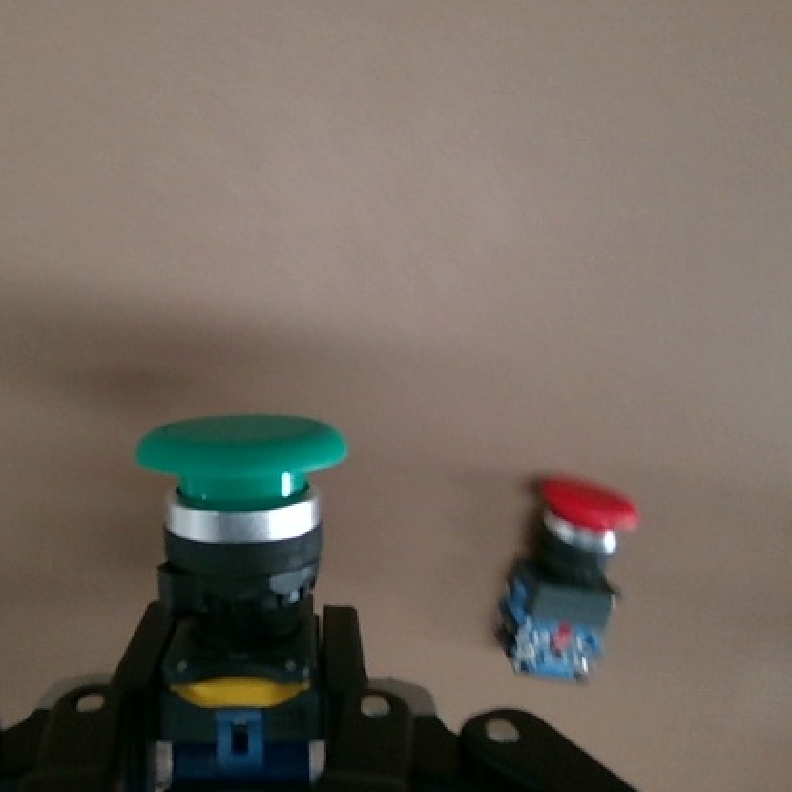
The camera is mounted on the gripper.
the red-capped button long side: 0.082 m.
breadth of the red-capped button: 0.041 m.
